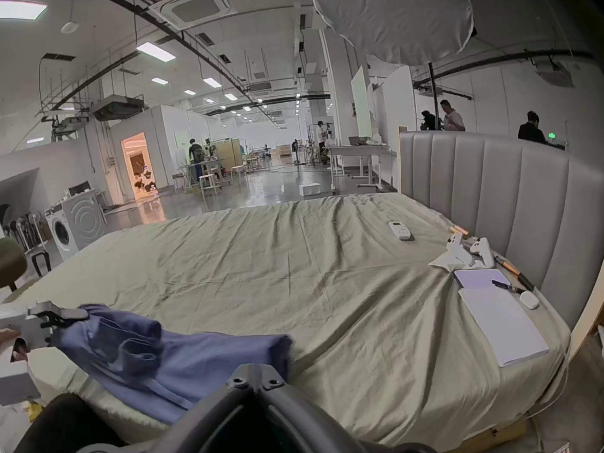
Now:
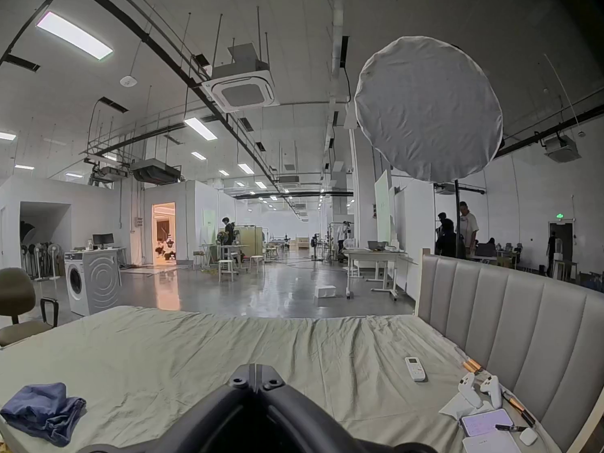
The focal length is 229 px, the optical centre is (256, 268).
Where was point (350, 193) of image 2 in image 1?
[327, 96]
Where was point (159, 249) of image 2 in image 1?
[138, 183]
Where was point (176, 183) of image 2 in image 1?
[141, 112]
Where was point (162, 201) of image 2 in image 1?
[130, 135]
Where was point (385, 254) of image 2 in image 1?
[367, 148]
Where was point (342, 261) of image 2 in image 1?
[326, 163]
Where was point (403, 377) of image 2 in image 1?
[388, 237]
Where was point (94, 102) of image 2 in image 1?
[37, 61]
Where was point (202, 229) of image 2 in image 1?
[177, 151]
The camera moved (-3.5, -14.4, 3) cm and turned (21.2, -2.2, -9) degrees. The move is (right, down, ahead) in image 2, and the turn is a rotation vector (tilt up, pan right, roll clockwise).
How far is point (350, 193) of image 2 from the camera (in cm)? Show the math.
Same point in image 1: (327, 96)
Lens distortion: too large to triangulate
Depth ≈ 705.6 cm
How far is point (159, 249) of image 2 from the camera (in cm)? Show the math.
Same point in image 1: (138, 183)
Lens distortion: too large to triangulate
Depth ≈ 775.2 cm
